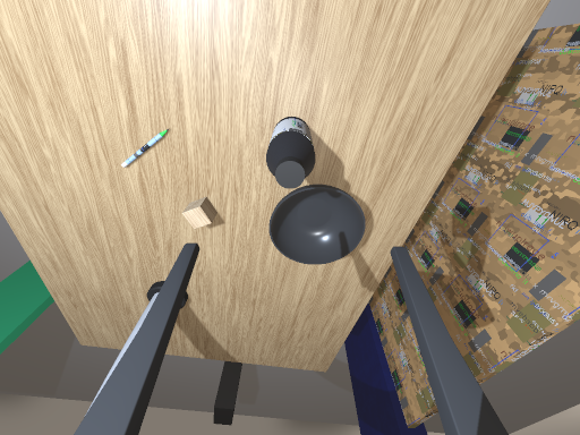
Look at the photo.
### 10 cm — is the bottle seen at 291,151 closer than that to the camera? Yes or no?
no

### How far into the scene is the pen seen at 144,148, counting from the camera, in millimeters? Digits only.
362

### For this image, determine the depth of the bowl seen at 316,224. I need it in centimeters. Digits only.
44.1

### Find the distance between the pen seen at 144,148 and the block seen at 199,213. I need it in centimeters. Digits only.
12.9

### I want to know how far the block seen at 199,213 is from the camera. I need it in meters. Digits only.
0.392

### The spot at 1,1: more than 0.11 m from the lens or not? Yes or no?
yes

